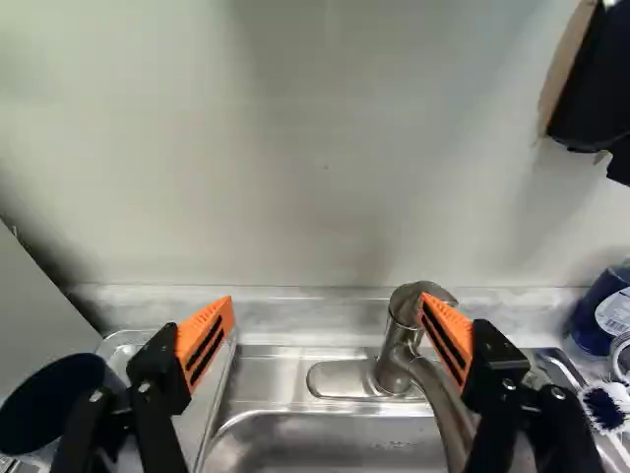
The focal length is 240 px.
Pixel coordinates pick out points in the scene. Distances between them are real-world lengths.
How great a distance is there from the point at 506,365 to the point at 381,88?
0.832 ft

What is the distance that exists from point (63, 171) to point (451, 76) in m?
0.474

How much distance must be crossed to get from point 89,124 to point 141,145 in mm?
58

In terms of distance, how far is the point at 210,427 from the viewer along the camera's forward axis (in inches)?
11.95

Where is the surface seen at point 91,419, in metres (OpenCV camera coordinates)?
(-0.093, 0.069, 0.089)

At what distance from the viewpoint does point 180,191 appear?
0.308 metres

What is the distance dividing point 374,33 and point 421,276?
1.063 ft

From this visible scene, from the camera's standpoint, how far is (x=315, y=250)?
1.183ft

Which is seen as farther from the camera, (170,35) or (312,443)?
(312,443)

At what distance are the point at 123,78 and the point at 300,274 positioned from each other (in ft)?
1.040

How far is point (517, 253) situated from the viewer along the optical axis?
358 millimetres

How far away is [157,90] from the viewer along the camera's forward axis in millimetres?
241

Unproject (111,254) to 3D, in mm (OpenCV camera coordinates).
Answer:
(-341, 14, 372)

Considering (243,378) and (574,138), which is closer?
(574,138)

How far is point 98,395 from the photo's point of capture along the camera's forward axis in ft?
0.324

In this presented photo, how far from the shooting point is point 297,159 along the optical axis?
0.922 ft

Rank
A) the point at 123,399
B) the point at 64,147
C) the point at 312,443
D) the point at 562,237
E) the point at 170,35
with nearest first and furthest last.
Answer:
1. the point at 123,399
2. the point at 170,35
3. the point at 64,147
4. the point at 562,237
5. the point at 312,443

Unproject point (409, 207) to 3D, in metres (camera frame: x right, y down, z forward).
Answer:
(0.114, -0.052, 0.316)

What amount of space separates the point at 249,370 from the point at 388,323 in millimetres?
248

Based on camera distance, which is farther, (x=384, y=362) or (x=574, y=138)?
(x=384, y=362)

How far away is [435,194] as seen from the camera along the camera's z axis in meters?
0.304

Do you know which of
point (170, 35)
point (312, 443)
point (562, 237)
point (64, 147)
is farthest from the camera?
point (312, 443)

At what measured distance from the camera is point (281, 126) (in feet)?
0.854
